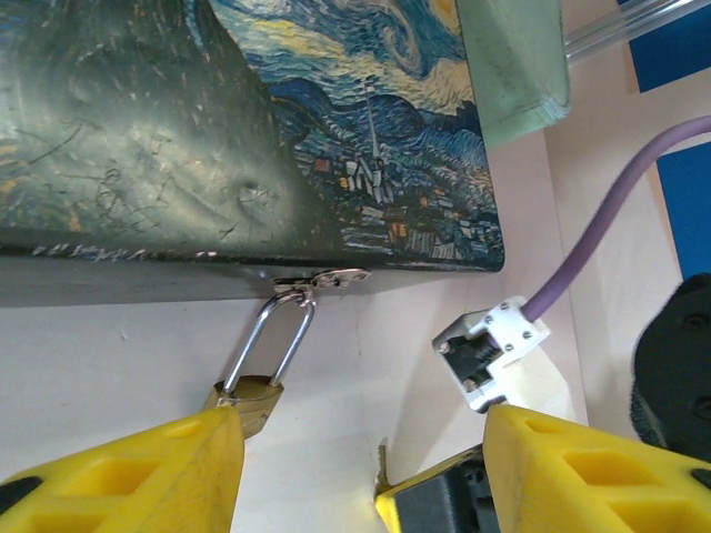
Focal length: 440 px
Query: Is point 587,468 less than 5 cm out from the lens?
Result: Nope
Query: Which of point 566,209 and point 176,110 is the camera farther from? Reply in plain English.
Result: Between point 566,209 and point 176,110, the object deeper in the scene is point 566,209.
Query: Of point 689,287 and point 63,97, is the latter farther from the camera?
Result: Nope
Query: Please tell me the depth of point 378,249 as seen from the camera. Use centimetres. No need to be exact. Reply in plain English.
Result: The depth at point 378,249 is 15 cm.
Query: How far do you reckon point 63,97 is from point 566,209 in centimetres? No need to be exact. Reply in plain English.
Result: The estimated distance from point 566,209 to point 63,97 is 75 cm.
